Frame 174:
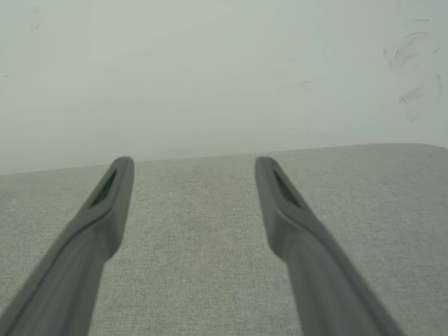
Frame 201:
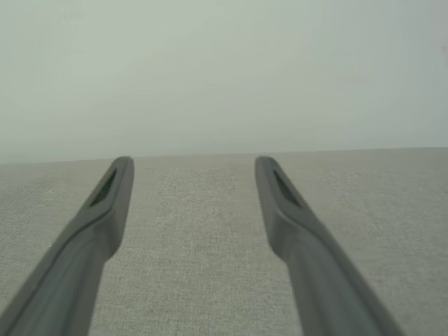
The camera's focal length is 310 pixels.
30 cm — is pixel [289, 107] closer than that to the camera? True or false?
False
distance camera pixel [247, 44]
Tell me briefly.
58.7 cm or so.
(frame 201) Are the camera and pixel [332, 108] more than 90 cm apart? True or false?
False
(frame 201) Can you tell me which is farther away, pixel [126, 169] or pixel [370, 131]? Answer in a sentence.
Pixel [370, 131], it's more distant.
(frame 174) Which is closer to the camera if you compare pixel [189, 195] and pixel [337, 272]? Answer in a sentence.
Pixel [337, 272] is closer.
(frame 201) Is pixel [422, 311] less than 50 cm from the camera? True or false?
True
